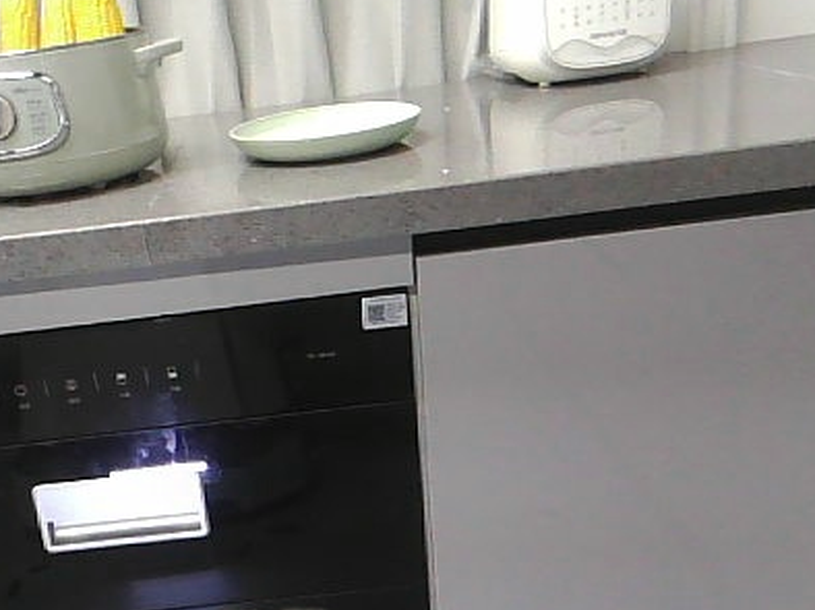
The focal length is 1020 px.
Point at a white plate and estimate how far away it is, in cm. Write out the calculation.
Position in the image: (367, 137)
Edge pixels: (237, 144), (416, 120)
Size in pixels = sqrt((416 - 237)^2 + (144 - 120)^2) = 181 px
True size ≈ 17.7 cm
Depth = focal length * true size / size in pixels = 1020 * 17.7 / 181 = 99.7 cm
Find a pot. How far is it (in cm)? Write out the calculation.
Position in the image: (58, 116)
Edge pixels: (32, 50), (50, 192)
Size in pixels = sqrt((50 - 32)^2 + (192 - 50)^2) = 143 px
True size ≈ 12.6 cm
Depth = focal length * true size / size in pixels = 1020 * 12.6 / 143 = 89.9 cm
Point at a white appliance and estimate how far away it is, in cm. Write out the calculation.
Position in the image: (565, 23)
Edge pixels: (489, 25), (669, 25)
Size in pixels = 669 - 489 = 180 px
True size ≈ 21.8 cm
Depth = focal length * true size / size in pixels = 1020 * 21.8 / 180 = 123.5 cm
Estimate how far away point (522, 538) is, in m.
1.019
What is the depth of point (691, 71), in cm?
123.8
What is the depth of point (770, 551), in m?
1.024
